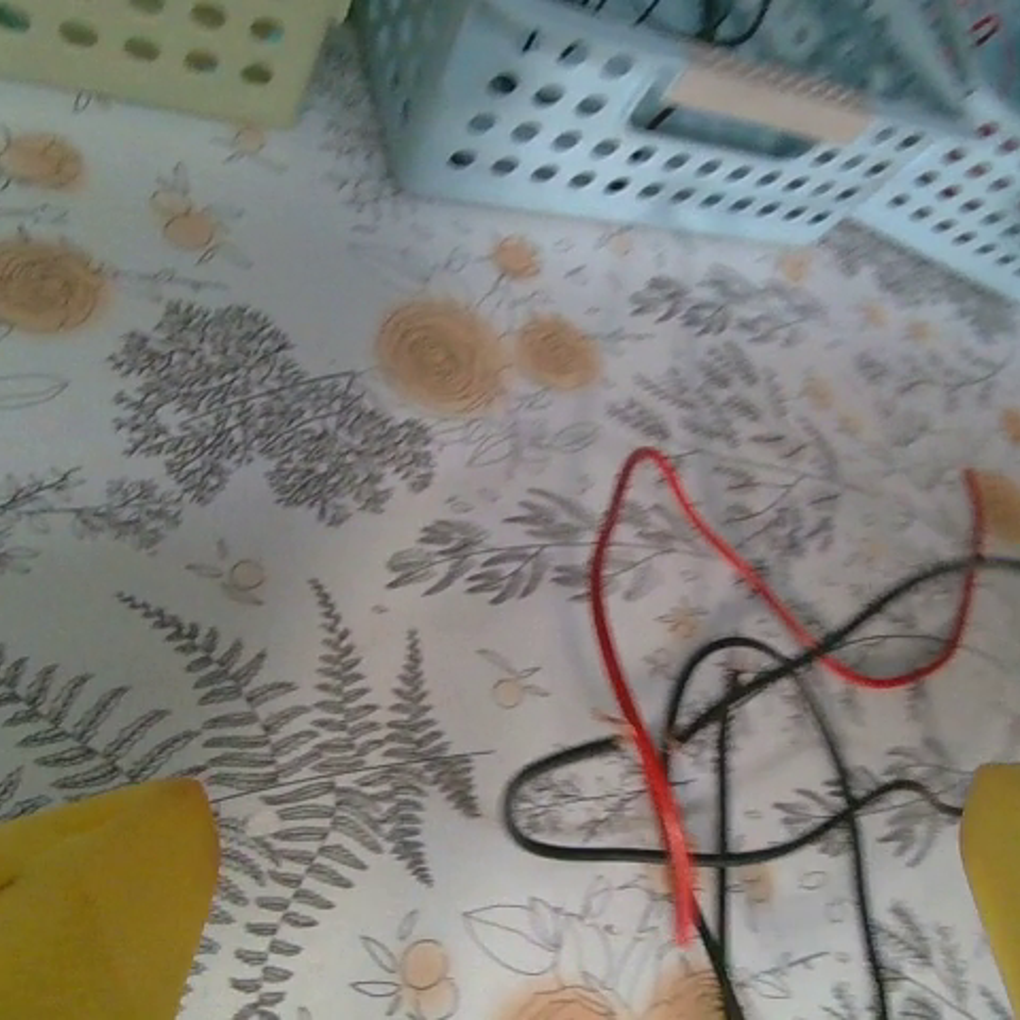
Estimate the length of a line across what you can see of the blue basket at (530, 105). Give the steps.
True size ≈ 20.0 cm
Edges: (383, 122), (955, 122)
Size in the image = 955 − 383 = 572 px
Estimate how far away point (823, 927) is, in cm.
23.9
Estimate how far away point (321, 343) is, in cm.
23.7
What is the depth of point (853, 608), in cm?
29.6
